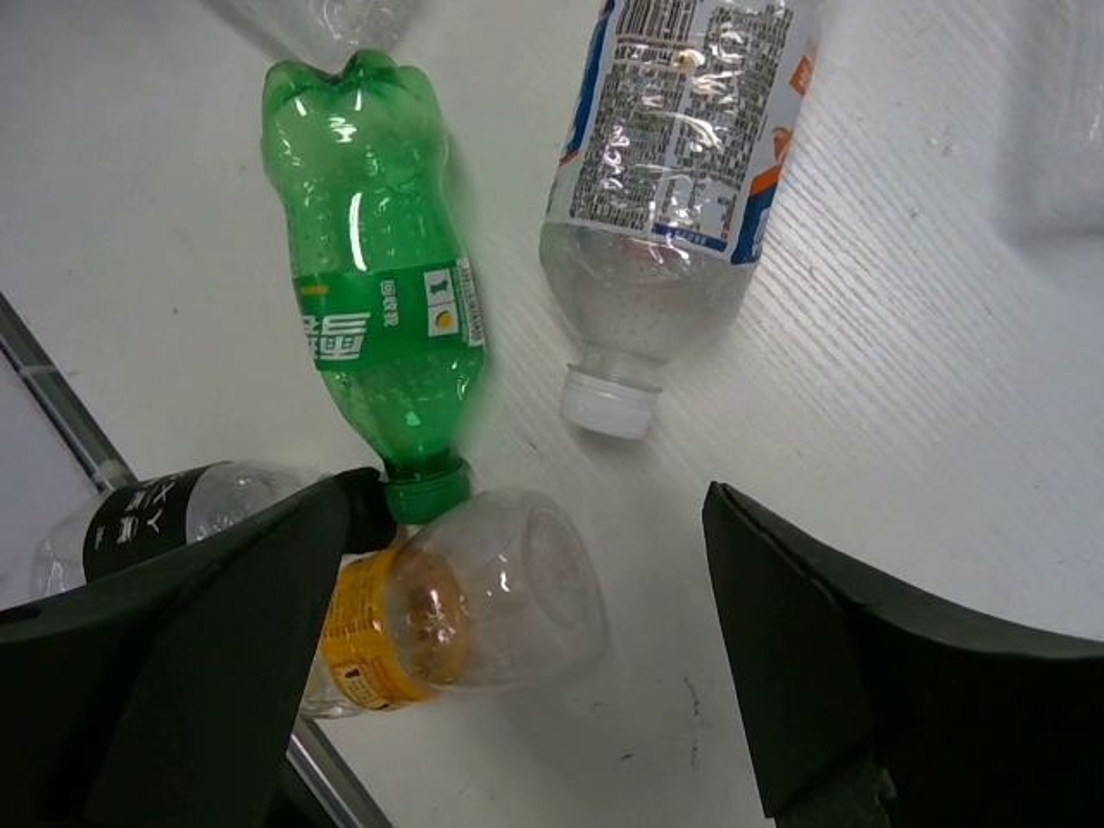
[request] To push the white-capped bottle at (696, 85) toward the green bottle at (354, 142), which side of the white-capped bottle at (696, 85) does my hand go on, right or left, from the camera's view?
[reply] right
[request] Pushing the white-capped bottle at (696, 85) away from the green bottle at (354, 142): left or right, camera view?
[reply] right
